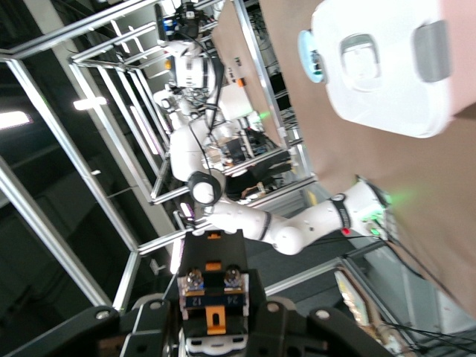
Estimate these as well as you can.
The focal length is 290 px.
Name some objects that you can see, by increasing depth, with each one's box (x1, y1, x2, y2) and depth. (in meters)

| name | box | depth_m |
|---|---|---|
| white plastic container | [311, 0, 476, 138] | 0.399 |
| metal frame | [0, 0, 315, 312] | 0.921 |
| metal frame | [265, 240, 415, 345] | 1.894 |

